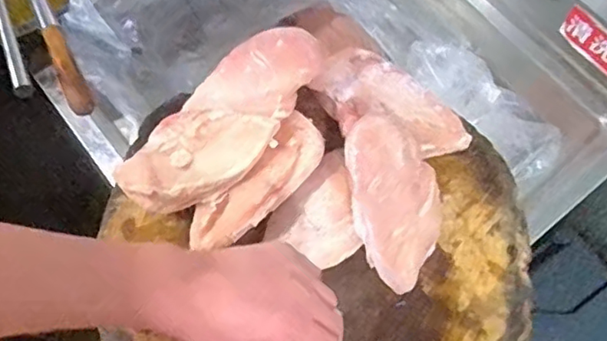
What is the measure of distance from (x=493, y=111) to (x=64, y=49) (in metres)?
0.51

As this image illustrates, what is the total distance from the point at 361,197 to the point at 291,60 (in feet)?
0.49

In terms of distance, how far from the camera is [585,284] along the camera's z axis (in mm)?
972

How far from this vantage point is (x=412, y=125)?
59.4cm

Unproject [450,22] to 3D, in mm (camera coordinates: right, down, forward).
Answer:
(194, -196, 786)

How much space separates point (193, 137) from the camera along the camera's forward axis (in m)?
0.57

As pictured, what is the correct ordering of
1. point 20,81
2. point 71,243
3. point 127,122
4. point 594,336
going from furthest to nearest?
point 594,336 → point 127,122 → point 20,81 → point 71,243

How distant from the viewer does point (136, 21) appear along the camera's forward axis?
0.79 meters

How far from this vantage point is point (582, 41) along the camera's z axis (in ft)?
2.32

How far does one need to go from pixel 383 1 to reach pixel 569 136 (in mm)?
299

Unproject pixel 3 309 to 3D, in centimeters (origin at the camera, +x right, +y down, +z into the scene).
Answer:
(-17.8, 8.2, 35.4)

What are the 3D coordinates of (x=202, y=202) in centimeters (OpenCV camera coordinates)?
(-9.7, 3.1, 57.1)

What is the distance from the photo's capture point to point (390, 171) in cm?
53.9

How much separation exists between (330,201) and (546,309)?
58.6cm

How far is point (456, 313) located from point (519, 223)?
0.365 feet

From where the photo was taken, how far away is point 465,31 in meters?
0.78

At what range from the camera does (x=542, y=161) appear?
699mm

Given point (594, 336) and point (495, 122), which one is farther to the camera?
point (594, 336)

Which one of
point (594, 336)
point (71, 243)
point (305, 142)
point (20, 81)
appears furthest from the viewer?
point (594, 336)

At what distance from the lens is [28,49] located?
29.06 inches

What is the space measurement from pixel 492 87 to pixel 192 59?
1.416 feet

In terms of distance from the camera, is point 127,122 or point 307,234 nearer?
point 307,234

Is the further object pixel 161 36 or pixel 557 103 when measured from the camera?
pixel 161 36
